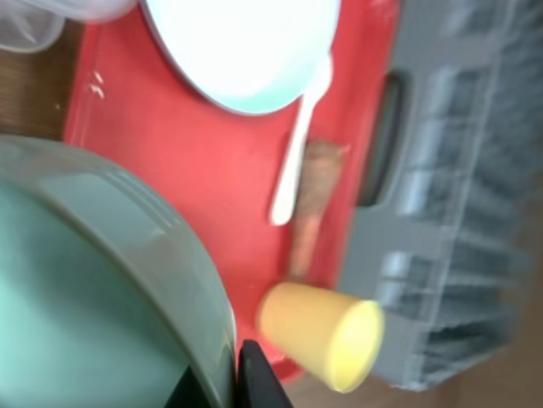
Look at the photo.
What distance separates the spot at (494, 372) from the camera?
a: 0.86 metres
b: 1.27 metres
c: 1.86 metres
a

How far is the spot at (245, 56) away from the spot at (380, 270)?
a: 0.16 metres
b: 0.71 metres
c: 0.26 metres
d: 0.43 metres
c

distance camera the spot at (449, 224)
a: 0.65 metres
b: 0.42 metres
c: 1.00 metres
b

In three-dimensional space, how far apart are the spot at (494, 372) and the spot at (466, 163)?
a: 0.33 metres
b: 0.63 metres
b

